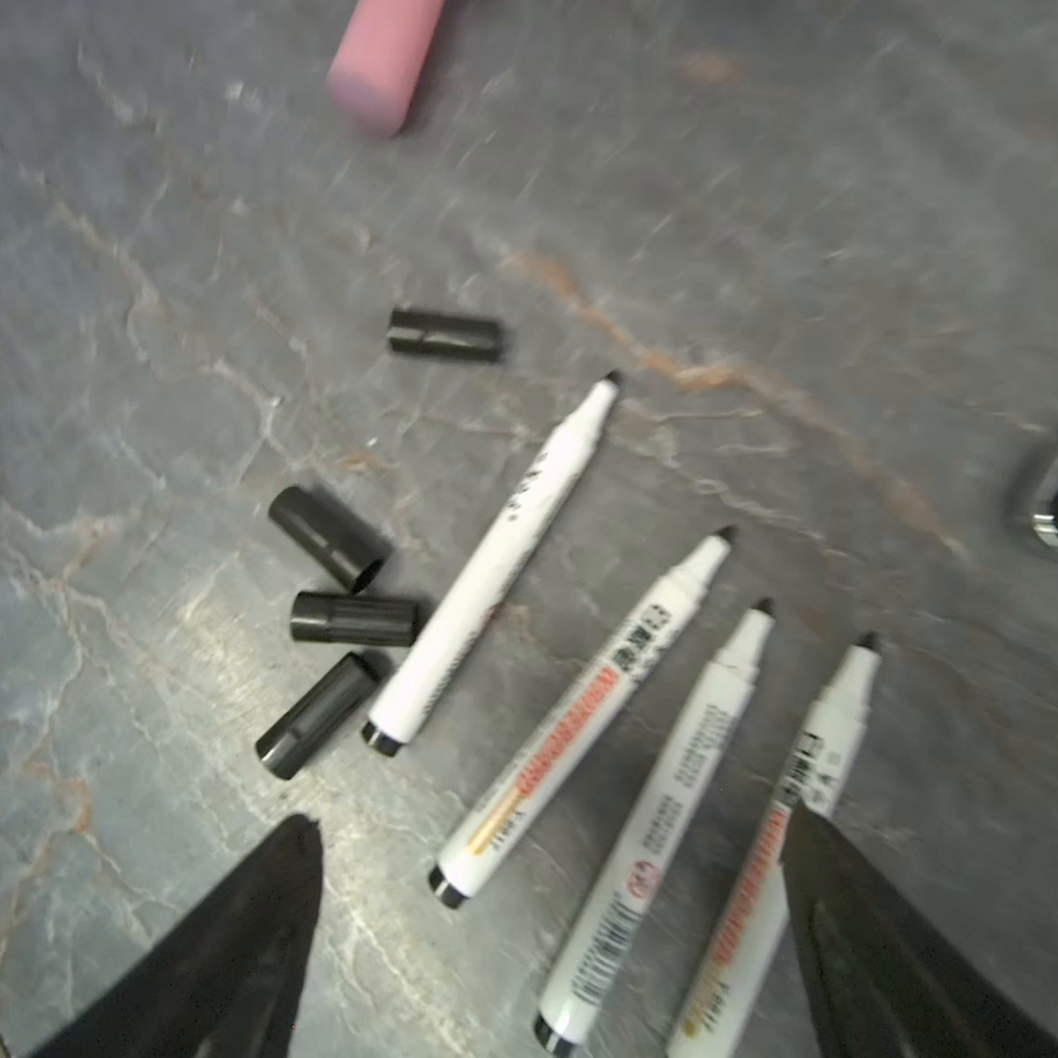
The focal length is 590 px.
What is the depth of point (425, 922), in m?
0.165
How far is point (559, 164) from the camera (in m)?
0.208
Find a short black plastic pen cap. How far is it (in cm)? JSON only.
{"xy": [293, 740], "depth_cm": 16.1}
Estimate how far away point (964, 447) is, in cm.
19.5
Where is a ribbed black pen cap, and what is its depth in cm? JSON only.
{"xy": [328, 619], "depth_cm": 16.7}
